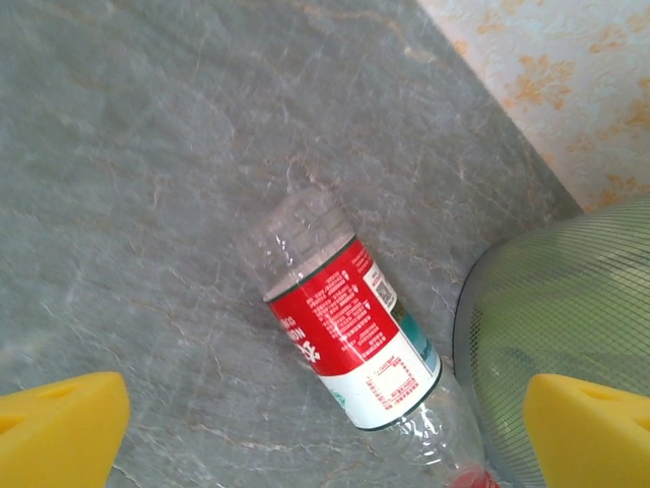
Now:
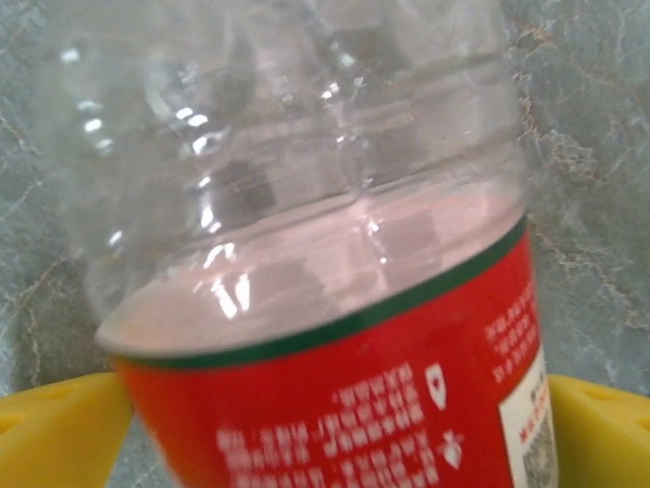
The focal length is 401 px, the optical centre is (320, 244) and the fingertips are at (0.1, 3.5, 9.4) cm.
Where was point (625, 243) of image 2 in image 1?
[408, 238]
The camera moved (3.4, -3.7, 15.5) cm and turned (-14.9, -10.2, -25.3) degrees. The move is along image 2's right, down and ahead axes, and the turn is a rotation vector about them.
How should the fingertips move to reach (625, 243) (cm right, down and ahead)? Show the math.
Same point in image 1: (408, 238)
Lens distortion: small
With the camera's turn undone = (408, 238) rotated by (14.9, 10.2, 25.3) degrees = (505, 190)
Parallax in x = 505 - 625 = -120 px
Pixels from centre = 505 - 320 = 185 px
Depth = (focal length * move right - pixels from centre * move ahead) / parallax = (401 * 3.4 - 185 * 15.5) / (-120) = (1363.4 - 2867.5) / (-120) = -1504.1 / (-120) = 12.5 cm
Right of the camera = (x - centre x) * depth / focal length = (625 - 320) * 12.5 / 401 = 9.5 cm
Down from the camera = (y - centre y) * depth / focal length = (243 - 244) * 12.5 / 401 = 0.0 cm
From the fingertips = (right, down, depth) - fingertips = (9.5, 0.0, 12.5) - (0.1, 3.5, 9.4) = (9.4, -3.5, 3.1) cm
Between the fingers? no
